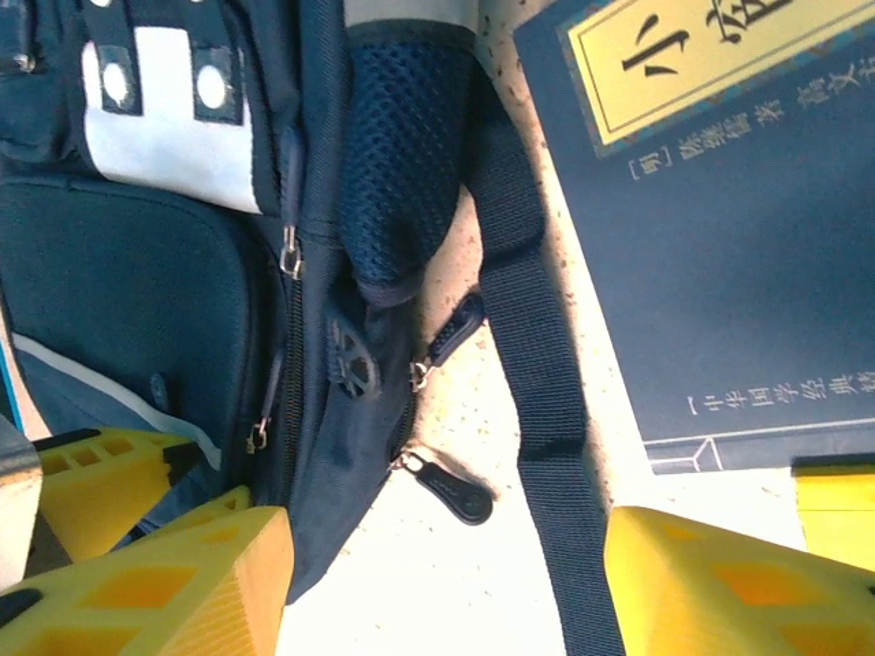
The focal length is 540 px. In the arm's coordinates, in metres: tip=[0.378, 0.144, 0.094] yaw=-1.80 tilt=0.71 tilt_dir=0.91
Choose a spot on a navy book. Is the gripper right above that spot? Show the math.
Navy book: at (738, 246)
Where the gripper would land: (618, 410)
Error right in the image ≈ 0.030 m
Error up in the image ≈ 0.047 m
Image right, in the arm's axes = (cos(yaw), sin(yaw)) = (cos(-1.80), sin(-1.80)) = (-0.227, -0.974)
Image up, in the arm's axes = (-sin(yaw), cos(yaw)) = (0.974, -0.227)
Move = error right × image right + error up × image up = 0.030 × (-0.227, -0.974) + 0.047 × (0.974, -0.227) = (0.039, -0.040) m
Goal = tip + move = (0.378, 0.144) + (0.039, -0.040) = (0.417, 0.104) m
Distance to move = √(0.039² + (-0.040)²) = 0.056 m
Lined up (within 0.02 m)? 0.056 ≥ 0.02, so no
